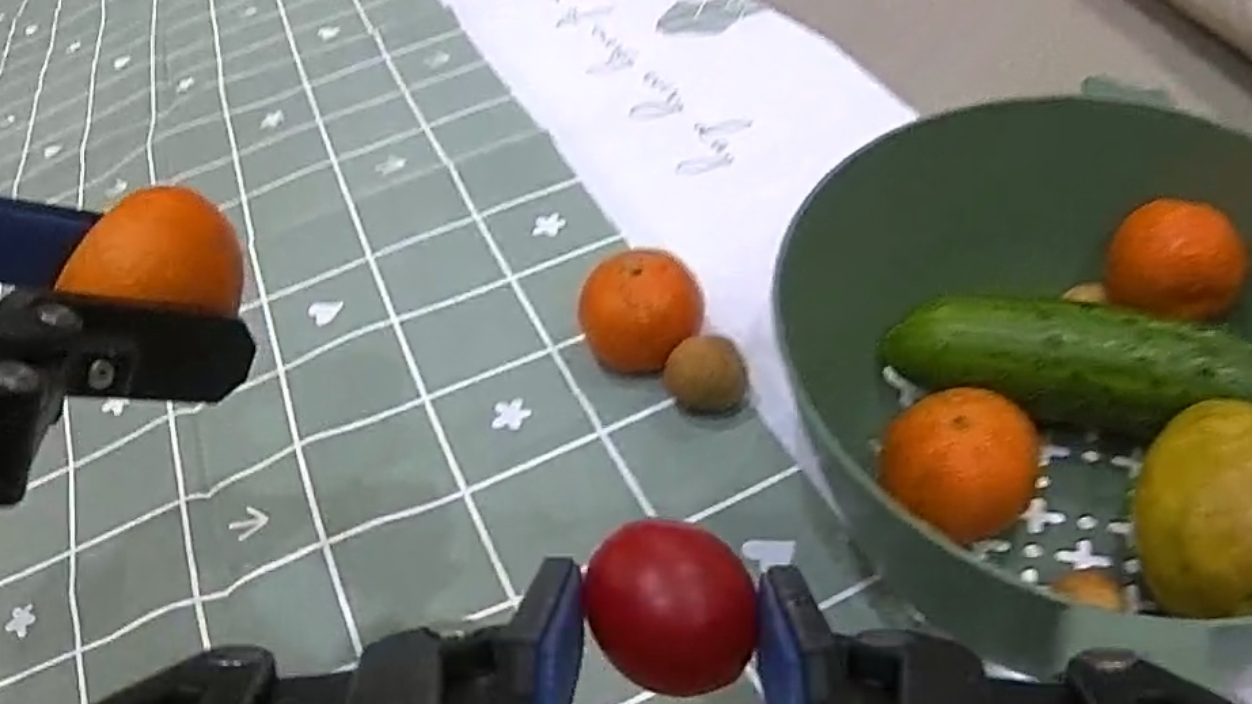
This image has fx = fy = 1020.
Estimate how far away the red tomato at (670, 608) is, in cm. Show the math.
Real size ~ 2.4 cm
Edges: (668, 696), (673, 521)
Size in pixels = sqrt((673 - 668)**2 + (696 - 521)**2) = 175 px
Distance = focal length * real size / size in pixels = 1020 * 2.4 / 175 = 14.0 cm
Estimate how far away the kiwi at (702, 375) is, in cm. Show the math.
Real size ~ 2.8 cm
Edges: (661, 375), (747, 375)
Size in pixels = 747 - 661 = 86 px
Distance = focal length * real size / size in pixels = 1020 * 2.8 / 86 = 33.2 cm
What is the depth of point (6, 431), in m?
0.115
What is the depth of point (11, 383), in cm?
11.6
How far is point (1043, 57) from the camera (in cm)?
48.8
